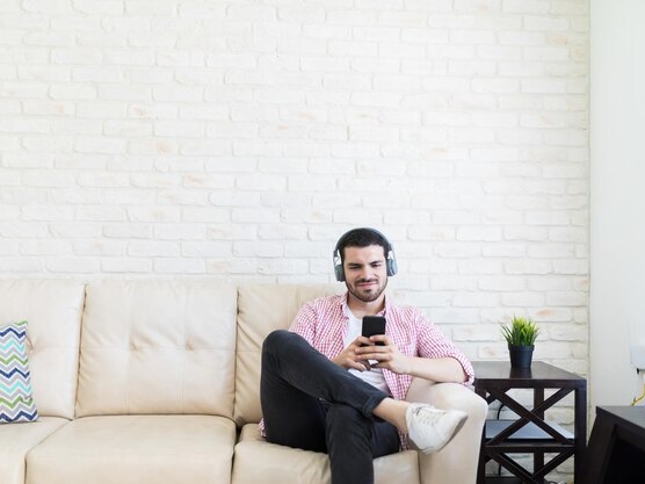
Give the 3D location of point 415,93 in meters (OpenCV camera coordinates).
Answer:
(0.42, -0.67, 3.05)

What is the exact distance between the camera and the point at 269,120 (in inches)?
119

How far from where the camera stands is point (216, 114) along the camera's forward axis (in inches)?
118

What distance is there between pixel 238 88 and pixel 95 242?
0.92 metres

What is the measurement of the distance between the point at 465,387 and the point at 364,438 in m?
0.57

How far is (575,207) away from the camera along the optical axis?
3082 millimetres

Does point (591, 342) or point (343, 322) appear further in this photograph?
point (591, 342)

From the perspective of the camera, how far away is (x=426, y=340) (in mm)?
2456

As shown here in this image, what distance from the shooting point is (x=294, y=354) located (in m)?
2.14

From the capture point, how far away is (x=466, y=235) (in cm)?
305

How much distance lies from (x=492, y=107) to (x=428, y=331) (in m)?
1.16

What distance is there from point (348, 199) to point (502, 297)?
82 centimetres

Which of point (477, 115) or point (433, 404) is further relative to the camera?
point (477, 115)

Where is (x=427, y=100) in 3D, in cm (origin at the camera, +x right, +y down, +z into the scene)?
(47, -64, 305)

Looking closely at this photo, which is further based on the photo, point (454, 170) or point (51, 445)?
point (454, 170)

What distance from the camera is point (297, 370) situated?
212 centimetres

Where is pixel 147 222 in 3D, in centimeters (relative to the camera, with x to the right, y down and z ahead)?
(-77, -9, 298)

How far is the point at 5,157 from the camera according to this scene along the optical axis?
2951mm

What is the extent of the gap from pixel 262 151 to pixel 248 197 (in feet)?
0.71

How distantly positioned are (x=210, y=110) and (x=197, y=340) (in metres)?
1.03

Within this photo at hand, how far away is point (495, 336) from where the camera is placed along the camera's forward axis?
305 centimetres
